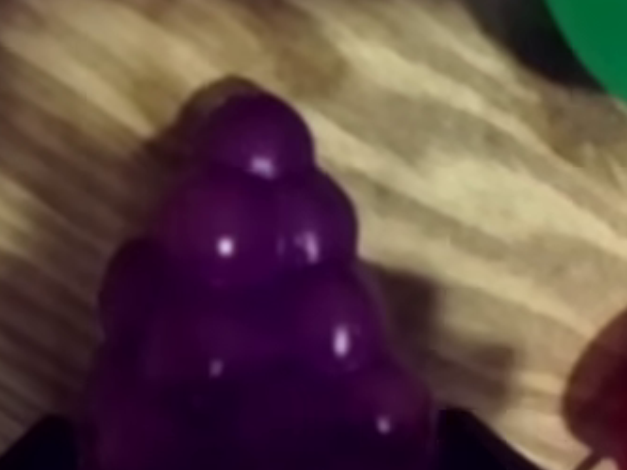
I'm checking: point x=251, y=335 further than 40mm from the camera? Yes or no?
Yes
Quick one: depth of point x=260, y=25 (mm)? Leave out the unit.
129
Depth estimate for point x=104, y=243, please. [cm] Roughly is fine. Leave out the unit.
14
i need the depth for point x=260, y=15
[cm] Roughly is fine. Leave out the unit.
13
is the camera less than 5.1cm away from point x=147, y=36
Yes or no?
No
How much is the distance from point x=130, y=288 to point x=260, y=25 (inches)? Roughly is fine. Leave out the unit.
2
